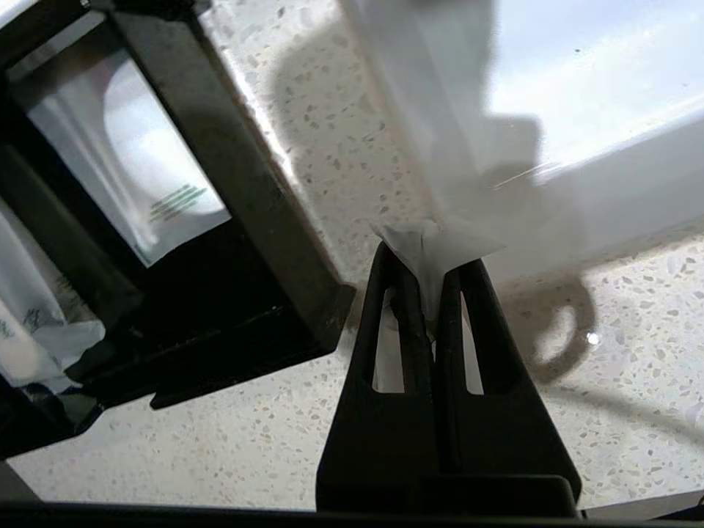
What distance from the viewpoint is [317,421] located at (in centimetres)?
24.6

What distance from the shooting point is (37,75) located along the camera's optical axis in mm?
179

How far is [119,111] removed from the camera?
0.175 metres

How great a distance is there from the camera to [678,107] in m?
0.156

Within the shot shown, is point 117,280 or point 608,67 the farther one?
point 117,280

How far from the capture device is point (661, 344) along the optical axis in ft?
0.613

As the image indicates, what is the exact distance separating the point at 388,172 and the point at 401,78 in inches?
1.36

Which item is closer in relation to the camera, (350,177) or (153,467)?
(350,177)

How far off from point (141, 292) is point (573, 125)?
20.2 centimetres

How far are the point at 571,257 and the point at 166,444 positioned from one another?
0.240 meters

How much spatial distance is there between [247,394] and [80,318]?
0.085m

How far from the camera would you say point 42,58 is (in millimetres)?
175

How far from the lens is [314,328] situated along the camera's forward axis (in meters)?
0.168

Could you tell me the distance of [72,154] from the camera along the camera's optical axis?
0.622ft

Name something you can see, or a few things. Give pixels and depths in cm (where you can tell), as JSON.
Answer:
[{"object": "counter", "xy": [686, 309], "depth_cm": 17.9}, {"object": "clear packet", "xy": [428, 257]}]

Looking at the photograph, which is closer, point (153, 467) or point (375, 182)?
point (375, 182)

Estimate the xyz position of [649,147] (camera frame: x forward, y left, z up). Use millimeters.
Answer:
(164, -107, 42)

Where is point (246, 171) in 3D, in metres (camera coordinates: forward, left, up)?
(0.170, 0.036, 0.032)
